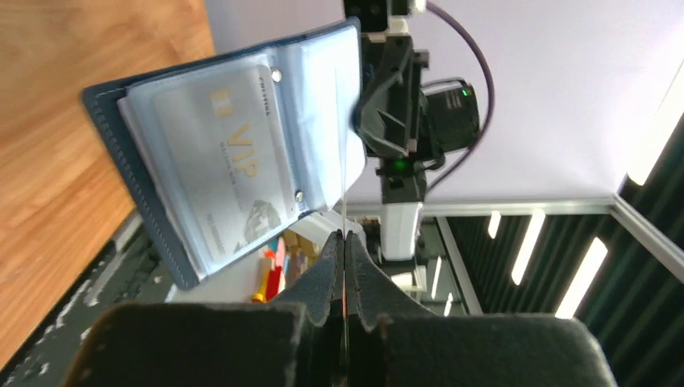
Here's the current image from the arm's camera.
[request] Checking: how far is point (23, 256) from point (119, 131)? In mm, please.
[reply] 200 mm.
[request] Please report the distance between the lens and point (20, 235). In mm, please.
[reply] 245 mm.
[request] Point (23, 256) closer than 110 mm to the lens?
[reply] No.
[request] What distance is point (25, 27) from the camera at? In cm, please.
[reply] 25.3 cm.
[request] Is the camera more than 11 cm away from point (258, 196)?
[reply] Yes.
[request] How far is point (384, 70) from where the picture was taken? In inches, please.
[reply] 10.4 in.
